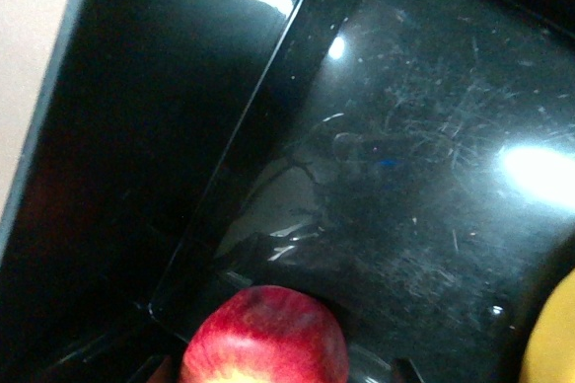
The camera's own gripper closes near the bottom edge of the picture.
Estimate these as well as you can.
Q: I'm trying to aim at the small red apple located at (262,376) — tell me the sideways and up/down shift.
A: Left: 0.2 inches / up: 0.6 inches
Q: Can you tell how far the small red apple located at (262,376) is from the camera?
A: 5.3 inches
